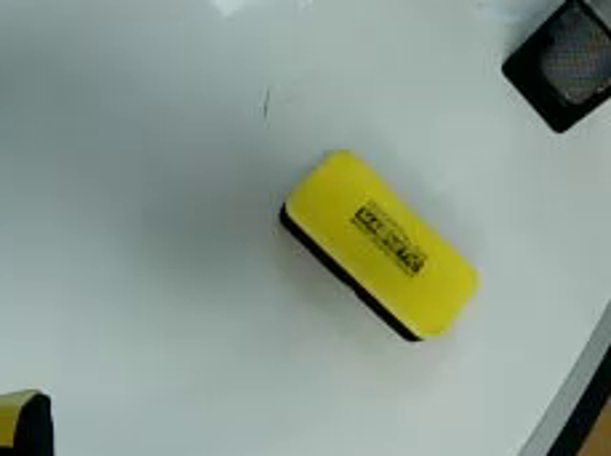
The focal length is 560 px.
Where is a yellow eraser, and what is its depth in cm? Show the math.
Location: (345, 214)
Opposite edges: (306, 177), (454, 316)
Size in pixels = sqrt((454 - 306)^2 + (316 - 177)^2) = 203 px
Real size: about 10.9 cm
Distance from the camera = focal length * real size / size in pixels = 560 * 10.9 / 203 = 30.1 cm
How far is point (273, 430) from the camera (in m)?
0.26
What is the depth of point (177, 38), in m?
0.33
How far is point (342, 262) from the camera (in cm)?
28.5
